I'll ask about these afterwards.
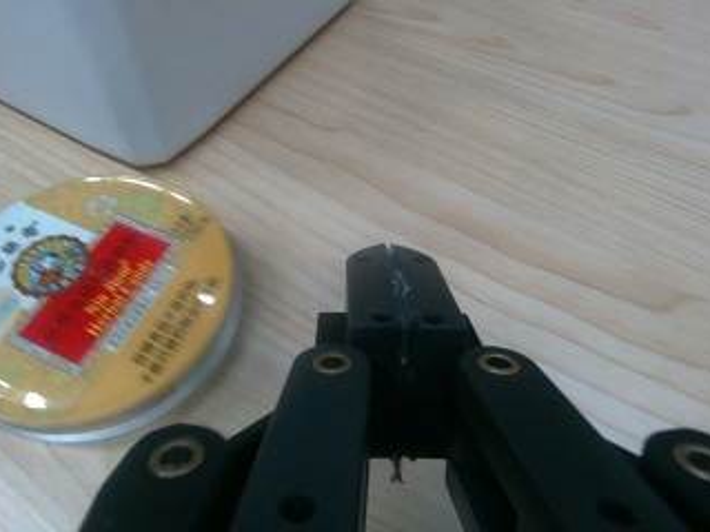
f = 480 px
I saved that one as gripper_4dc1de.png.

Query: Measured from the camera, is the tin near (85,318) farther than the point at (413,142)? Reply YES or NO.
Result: NO
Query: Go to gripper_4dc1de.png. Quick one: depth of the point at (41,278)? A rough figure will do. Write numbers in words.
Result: five inches
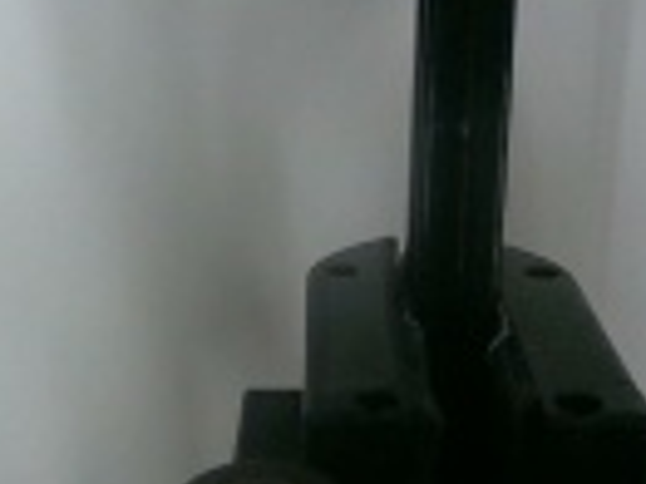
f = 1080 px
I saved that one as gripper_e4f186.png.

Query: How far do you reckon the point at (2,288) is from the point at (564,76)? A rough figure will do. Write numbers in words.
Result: four inches
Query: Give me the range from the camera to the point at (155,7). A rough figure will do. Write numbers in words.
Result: seven inches
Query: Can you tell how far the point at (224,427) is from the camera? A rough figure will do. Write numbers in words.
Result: eight inches
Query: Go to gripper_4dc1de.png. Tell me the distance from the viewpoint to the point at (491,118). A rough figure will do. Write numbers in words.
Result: eight inches
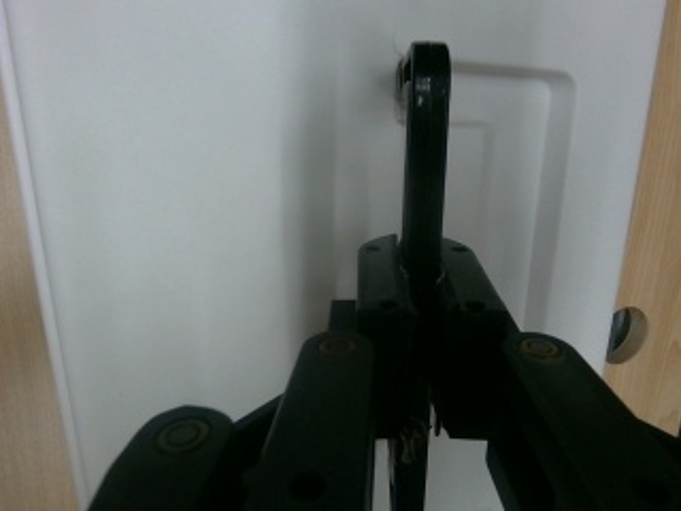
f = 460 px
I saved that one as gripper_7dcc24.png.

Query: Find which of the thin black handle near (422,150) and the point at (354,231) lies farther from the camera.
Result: the point at (354,231)
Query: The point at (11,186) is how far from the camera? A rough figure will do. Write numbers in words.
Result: nine inches
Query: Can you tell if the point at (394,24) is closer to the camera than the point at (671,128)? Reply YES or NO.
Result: YES
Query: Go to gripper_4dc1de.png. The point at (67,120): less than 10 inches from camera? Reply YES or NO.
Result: YES
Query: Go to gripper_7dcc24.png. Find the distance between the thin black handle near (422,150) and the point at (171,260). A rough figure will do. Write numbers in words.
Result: five inches
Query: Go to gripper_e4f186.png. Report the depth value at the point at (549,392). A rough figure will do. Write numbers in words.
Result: three inches
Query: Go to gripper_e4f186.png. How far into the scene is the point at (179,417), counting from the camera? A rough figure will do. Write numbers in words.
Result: eight inches
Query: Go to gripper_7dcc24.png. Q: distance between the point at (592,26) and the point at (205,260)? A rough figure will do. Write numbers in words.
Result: seven inches
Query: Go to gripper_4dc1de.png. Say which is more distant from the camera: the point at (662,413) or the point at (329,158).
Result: the point at (329,158)
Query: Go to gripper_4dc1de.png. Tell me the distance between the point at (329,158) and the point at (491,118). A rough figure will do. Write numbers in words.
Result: three inches
